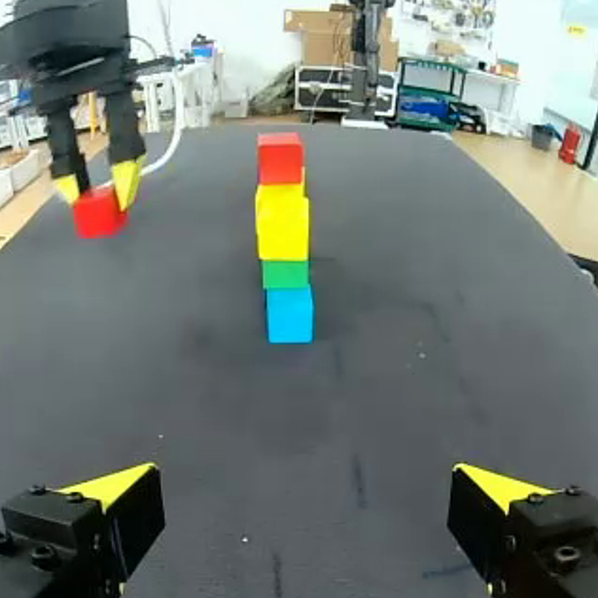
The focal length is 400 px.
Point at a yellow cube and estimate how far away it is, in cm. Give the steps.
Pixel: (281, 216)
Edge pixels: (282, 197), (282, 260)
Size in the image = 260 - 197 = 63 px
Actual size ≈ 3.9 cm
Depth = focal length · actual size / size in the image = 400 · 3.9 / 63 = 24.8 cm
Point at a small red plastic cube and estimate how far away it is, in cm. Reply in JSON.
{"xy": [95, 212], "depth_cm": 24.3}
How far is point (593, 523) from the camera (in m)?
0.061
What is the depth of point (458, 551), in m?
0.171
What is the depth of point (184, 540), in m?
0.170
